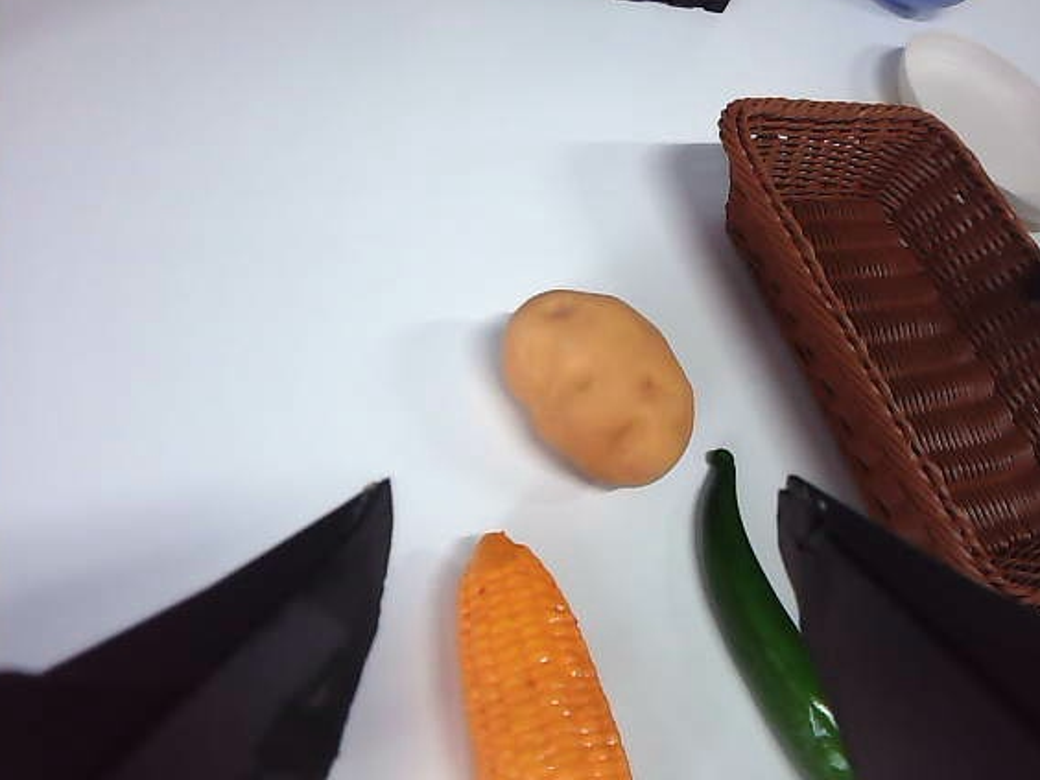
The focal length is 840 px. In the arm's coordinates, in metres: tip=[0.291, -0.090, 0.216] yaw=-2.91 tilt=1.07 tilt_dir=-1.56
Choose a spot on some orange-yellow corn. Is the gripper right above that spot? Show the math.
Orange-yellow corn: pixel (539, 710)
Where the gripper would land: (363, 766)
Error right in the picture: about 0.043 m
Error up in the picture: about 0.009 m
Picture right, in the arm's axes = (cos(yaw), sin(yaw)) = (cos(-2.91), sin(-2.91)) = (-0.973, -0.230)
Picture up, in the arm's axes = (-sin(yaw), cos(yaw)) = (0.230, -0.973)
Move = error right * picture right + error up * picture up = 0.043 * (-0.973, -0.230) + 0.009 * (0.230, -0.973) = (-0.040, -0.019) m
Goal = tip + move = (0.291, -0.090) + (-0.040, -0.019) = (0.251, -0.109) m
Length of the move = sqrt((-0.040)^2 + (-0.019)^2) = 0.044 m
Lined up (within 0.02 m)? 0.044 >= 0.02, so no
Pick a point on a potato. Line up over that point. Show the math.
Potato: pixel (596, 375)
Where the gripper would land: (363, 766)
Error right in the picture: about 0.056 m
Error up in the picture: about 0.129 m
Picture right, in the arm's axes = (cos(yaw), sin(yaw)) = (cos(-2.91), sin(-2.91)) = (-0.973, -0.230)
Picture up, in the arm's axes = (-sin(yaw), cos(yaw)) = (0.230, -0.973)
Move = error right * picture right + error up * picture up = 0.056 * (-0.973, -0.230) + 0.129 * (0.230, -0.973) = (-0.025, -0.138) m
Goal = tip + move = (0.291, -0.090) + (-0.025, -0.138) = (0.266, -0.228) m
Length of the move = sqrt((-0.025)^2 + (-0.138)^2) = 0.140 m
Lined up to begin with (within 0.02 m)? 0.140 >= 0.02, so no
